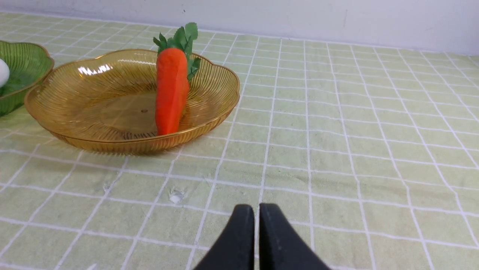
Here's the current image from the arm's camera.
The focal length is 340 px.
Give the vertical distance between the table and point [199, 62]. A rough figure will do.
Measured up from the table, point [199, 62] is at 3 cm.
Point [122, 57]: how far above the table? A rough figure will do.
Relative to the table, the height of point [122, 57] is 4 cm.
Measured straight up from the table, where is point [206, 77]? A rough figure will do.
Relative to the table, the height of point [206, 77] is 2 cm.
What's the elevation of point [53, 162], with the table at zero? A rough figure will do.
Measured up from the table, point [53, 162] is at 0 cm.
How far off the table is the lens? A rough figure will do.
The camera is 23 cm above the table.
